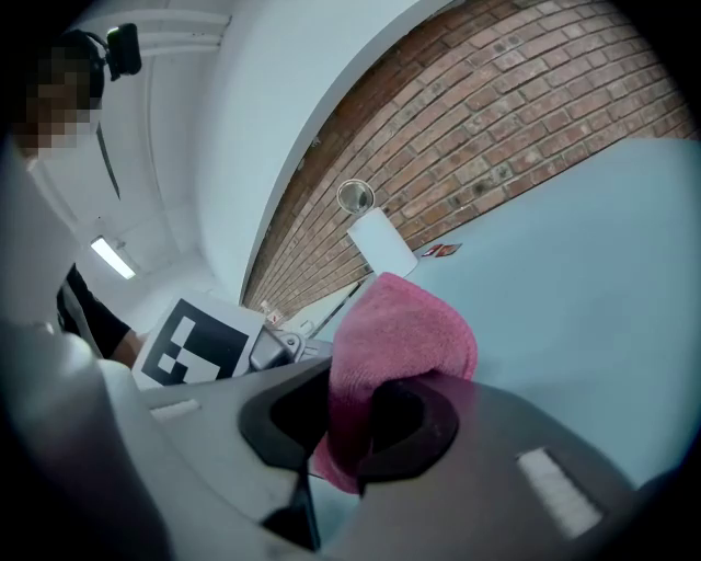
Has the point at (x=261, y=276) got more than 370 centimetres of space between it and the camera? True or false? false
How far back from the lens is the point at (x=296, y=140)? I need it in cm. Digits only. 54.9
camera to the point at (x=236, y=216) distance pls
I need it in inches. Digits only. 44.6
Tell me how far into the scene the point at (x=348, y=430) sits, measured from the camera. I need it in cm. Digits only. 8.1
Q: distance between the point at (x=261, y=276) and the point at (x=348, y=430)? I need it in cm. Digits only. 203.0
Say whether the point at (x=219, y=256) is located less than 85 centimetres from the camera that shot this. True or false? false
